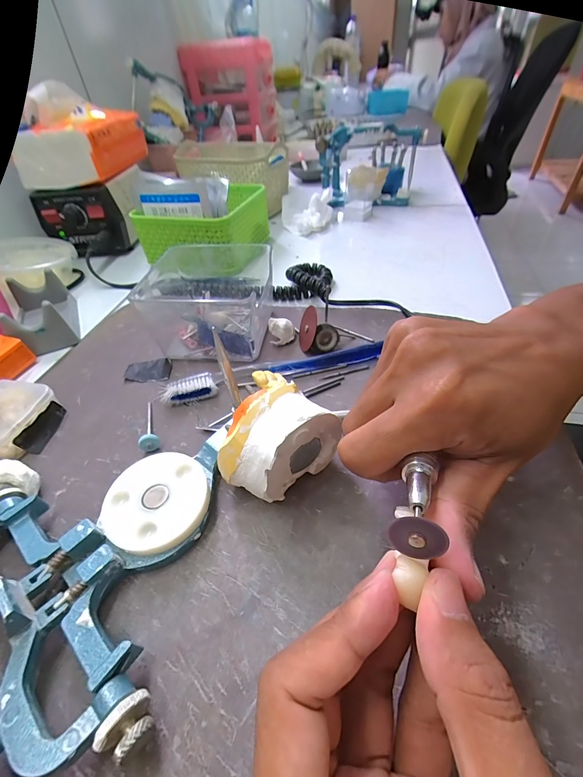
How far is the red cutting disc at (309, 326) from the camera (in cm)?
27.9
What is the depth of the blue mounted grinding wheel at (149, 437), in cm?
23.1
